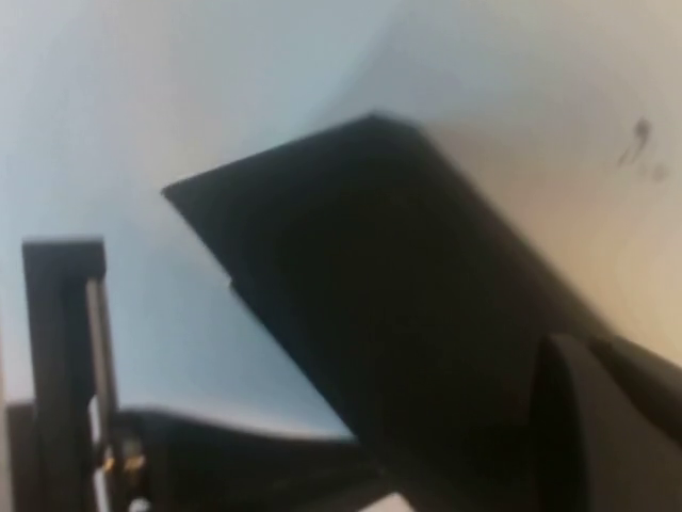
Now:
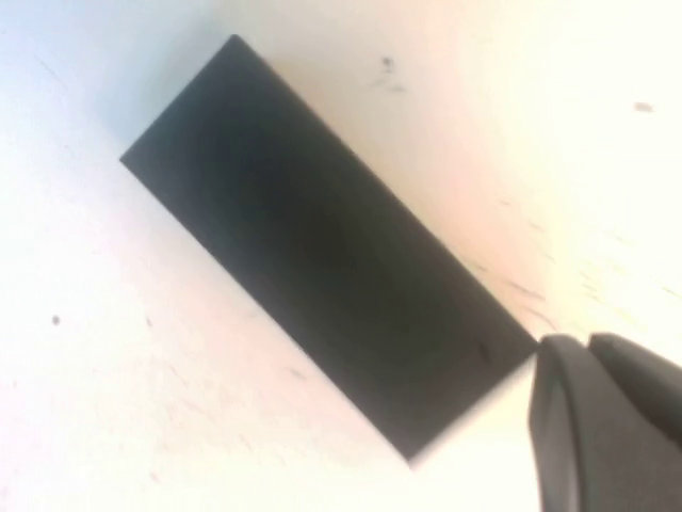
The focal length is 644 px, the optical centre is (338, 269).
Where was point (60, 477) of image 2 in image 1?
out of view
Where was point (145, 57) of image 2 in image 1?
[269, 75]
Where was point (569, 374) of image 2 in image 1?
on the gripper
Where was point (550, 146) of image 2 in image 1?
out of view
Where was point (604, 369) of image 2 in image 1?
on the gripper
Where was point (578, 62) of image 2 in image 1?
out of view
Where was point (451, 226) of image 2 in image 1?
out of view
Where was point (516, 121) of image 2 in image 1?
out of view
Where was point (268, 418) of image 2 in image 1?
out of view
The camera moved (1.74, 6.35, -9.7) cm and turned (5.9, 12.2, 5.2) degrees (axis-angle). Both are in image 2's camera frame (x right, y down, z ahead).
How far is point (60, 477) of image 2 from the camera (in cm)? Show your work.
Same point in image 1: out of view, so can't triangulate
Depth by eye ≈ 33.4 cm
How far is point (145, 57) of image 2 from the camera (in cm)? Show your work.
Same point in image 1: (269, 75)
Lens distortion: small
With the camera's turn undone = (269, 75) rotated by (-5.9, -12.2, -5.2) degrees = (113, 151)
Disparity in y = 151 − 57 = 94 px
Pixels from centre = 151 − 269 = -118 px
Depth = (focal length × move down − pixels from centre × move ahead) / disparity = (644 × 6.35 − (-118) × (-9.7)) / 94 = (4089.4 − 1144.6) / 94 = 2944.8 / 94 = 31.3 cm
